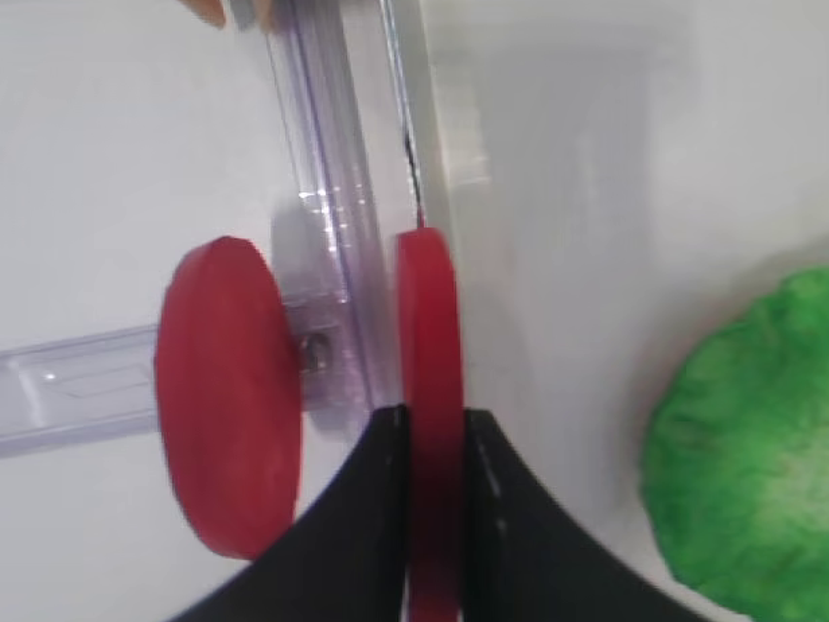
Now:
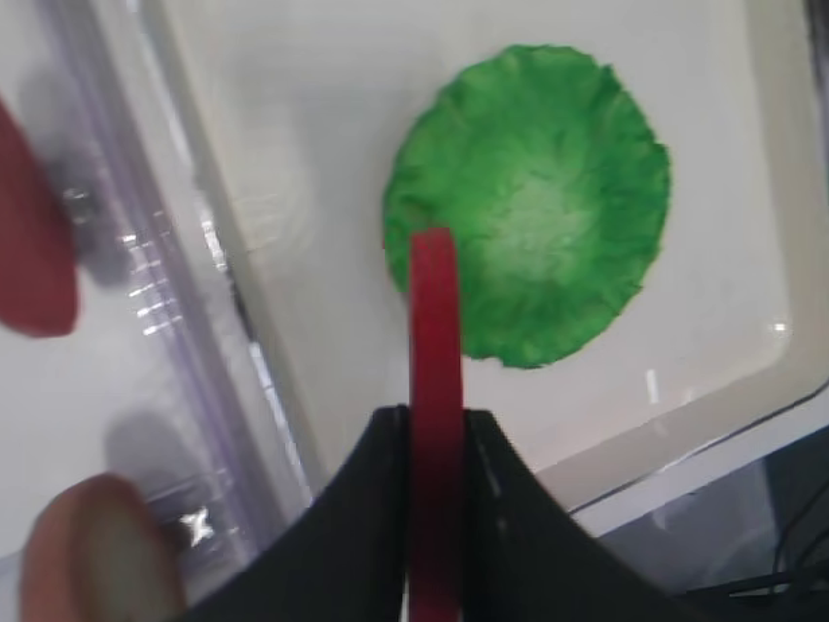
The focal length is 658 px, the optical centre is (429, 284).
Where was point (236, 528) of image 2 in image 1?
out of view
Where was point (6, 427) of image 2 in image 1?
[203, 554]
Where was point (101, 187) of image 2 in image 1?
[340, 334]
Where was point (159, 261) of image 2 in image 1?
hidden
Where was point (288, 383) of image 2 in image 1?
hidden
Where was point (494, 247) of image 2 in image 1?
[777, 486]
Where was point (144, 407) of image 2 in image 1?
hidden
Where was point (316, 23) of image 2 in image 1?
[610, 184]
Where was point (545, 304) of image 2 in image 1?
[824, 560]
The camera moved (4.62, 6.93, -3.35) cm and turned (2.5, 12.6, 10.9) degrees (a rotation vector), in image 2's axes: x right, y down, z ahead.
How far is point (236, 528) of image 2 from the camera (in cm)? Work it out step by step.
Same point in image 1: out of view, so can't triangulate
Depth ≈ 26.4 cm
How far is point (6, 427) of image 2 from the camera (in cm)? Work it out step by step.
Same point in image 1: (203, 554)
Lens distortion: small
Corrected for the turn = (203, 554) rotated by (-2.5, -12.6, -10.9) degrees = (87, 675)
Disparity in y = 675 − 427 = 248 px
Pixels from centre = 675 − 284 = 391 px
Depth = (focal length × move down − pixels from centre × move ahead) / disparity = (658 × 6.93 − 391 × (-3.35)) / 248 = (4559.94 − (-1309.85)) / 248 = 5869.79 / 248 = 23.7 cm
